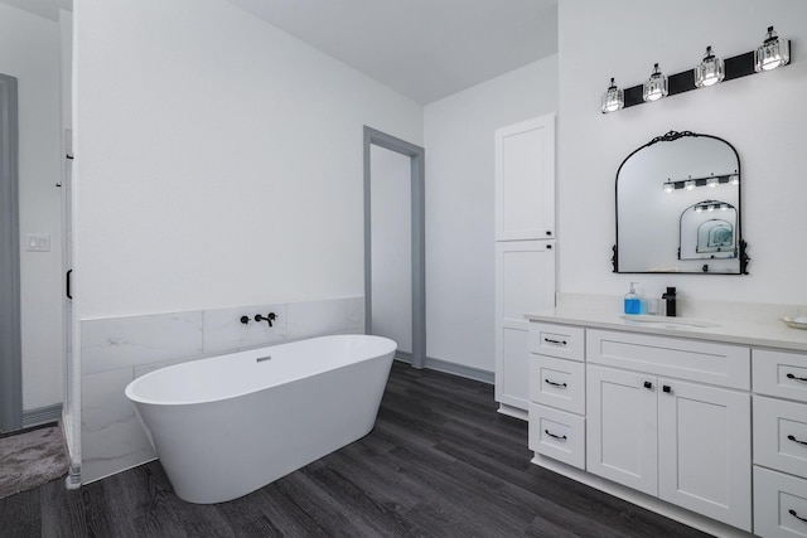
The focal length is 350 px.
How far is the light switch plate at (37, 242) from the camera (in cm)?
239.6
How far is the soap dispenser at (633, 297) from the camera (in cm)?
195.5
